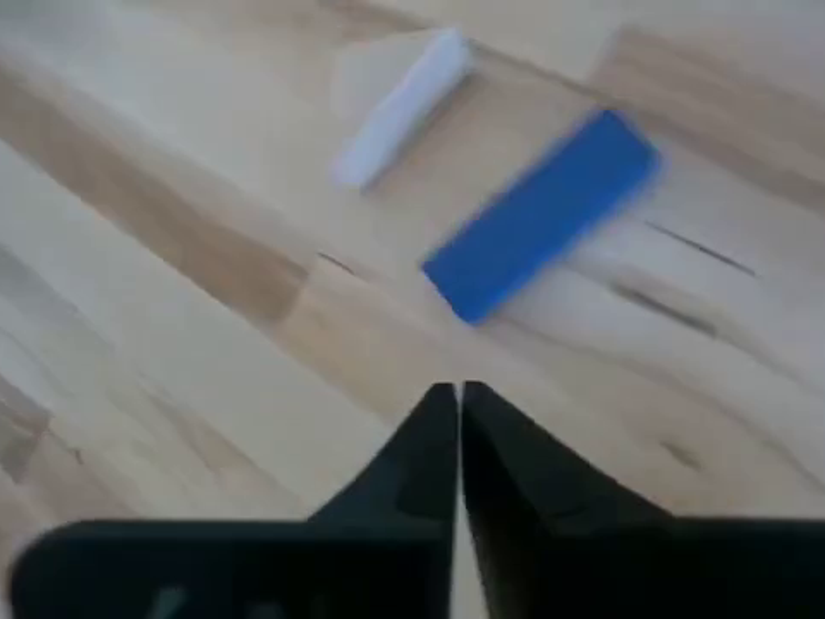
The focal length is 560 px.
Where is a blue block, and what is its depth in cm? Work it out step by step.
Pixel: (600, 162)
Edges: (448, 299), (636, 133)
Apparent span = sqrt((636 - 448)^2 + (299 - 133)^2) = 251 px
Real span ≈ 7.4 cm
Depth = focal length * real span / apparent span = 560 * 7.4 / 251 = 16.5 cm
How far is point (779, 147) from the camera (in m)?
0.16
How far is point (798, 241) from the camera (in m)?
0.15
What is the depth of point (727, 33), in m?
0.17
